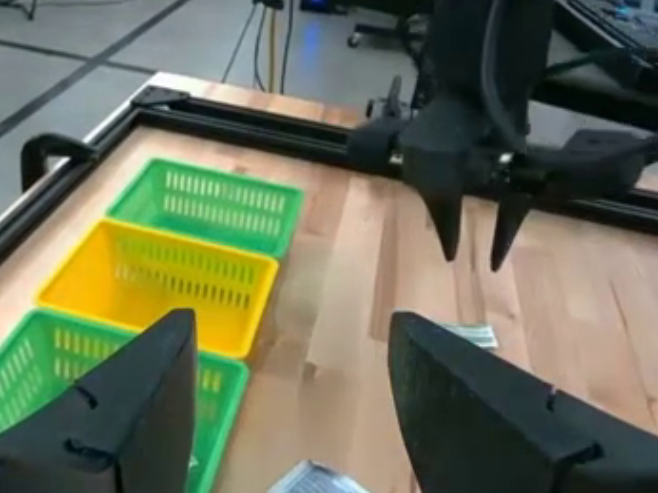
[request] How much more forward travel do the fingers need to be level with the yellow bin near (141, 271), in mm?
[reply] 382 millimetres forward.
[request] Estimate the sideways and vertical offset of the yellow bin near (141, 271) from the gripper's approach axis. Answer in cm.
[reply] 9.6 centimetres left and 15.7 centimetres down.
